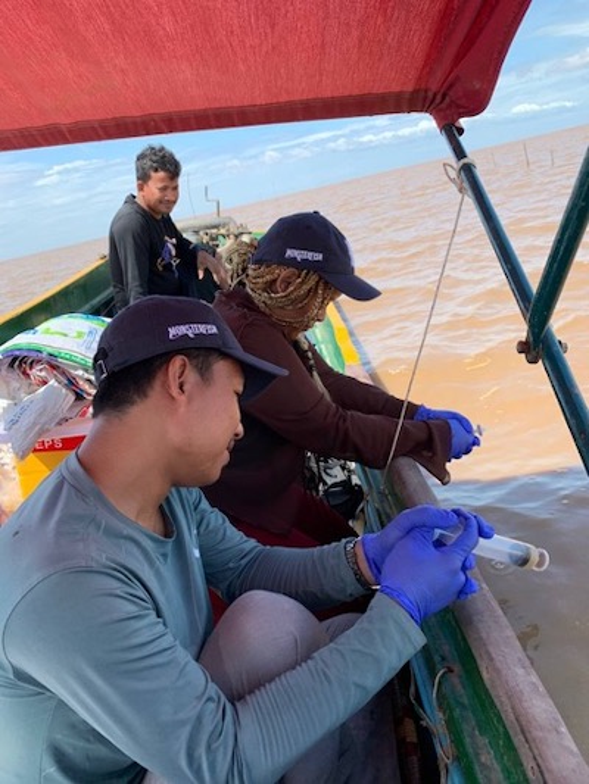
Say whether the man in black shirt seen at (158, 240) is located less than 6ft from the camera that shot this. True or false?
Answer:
false
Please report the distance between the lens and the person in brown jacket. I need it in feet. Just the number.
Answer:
7.3
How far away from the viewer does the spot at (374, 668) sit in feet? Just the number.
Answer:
5.4
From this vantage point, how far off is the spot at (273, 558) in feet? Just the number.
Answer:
6.7
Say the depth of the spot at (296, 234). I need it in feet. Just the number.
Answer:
7.2
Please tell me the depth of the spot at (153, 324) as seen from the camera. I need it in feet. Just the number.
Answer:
5.4
